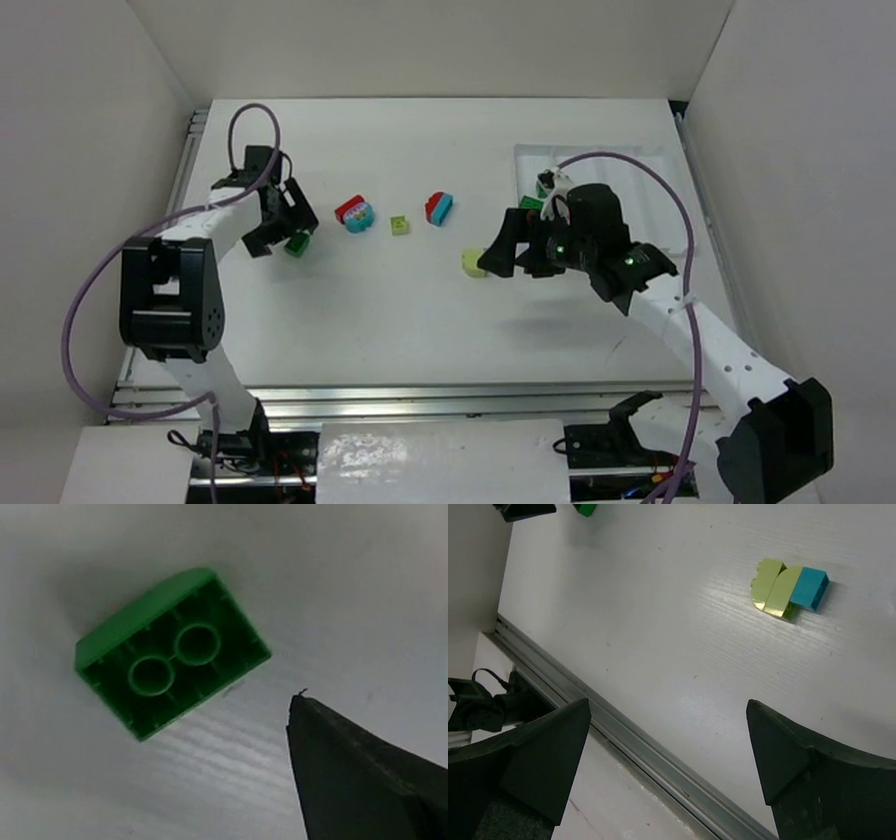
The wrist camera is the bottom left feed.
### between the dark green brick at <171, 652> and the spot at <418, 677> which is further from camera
It's the spot at <418, 677>.

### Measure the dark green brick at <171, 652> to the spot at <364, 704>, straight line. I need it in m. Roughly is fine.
~0.08 metres

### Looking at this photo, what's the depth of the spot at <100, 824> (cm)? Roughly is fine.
21 centimetres or so.

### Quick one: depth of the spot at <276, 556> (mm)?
Maybe 175 millimetres.

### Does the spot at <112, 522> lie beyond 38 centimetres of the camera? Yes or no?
no

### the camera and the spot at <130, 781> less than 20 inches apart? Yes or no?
yes

